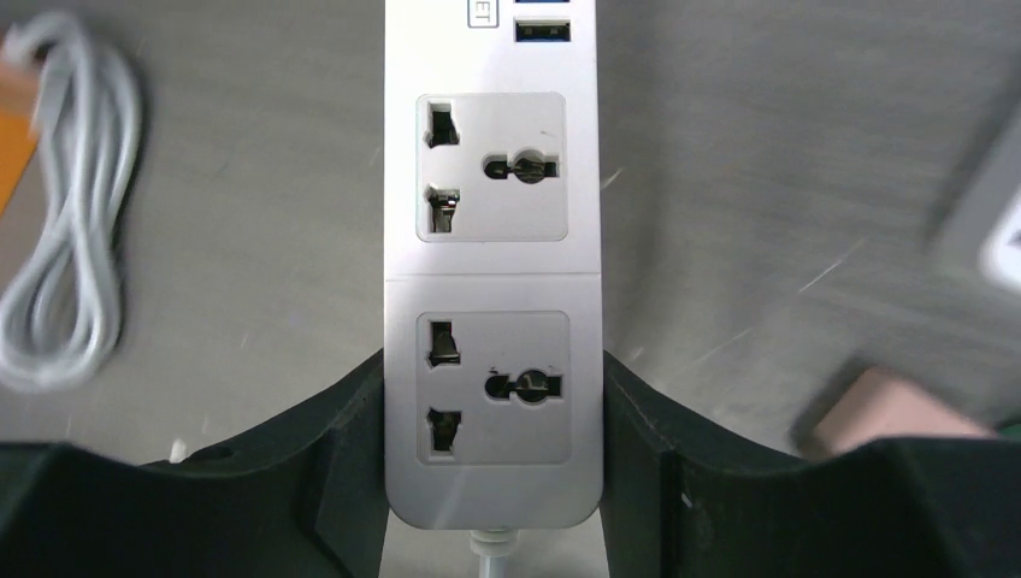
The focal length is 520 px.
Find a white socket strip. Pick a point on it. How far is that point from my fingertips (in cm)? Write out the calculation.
Where the fingertips would meet: at (493, 358), depth ≈ 14.9 cm
White socket strip: at (494, 273), depth ≈ 11.6 cm
Ahead = object depth − fingertip depth = 11.6 − 14.9 = -3.3 cm
Right of the fingertips ≈ 0.1 cm
Down from the fingertips ≈ -2.3 cm
Total distance = √(ahead² + right² + down²) = √((-3.3)² + 0.1² + (-2.3)²) = 4.0 cm
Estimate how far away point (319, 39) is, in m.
0.25
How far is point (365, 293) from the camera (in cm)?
25.0
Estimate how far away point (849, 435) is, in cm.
17.7
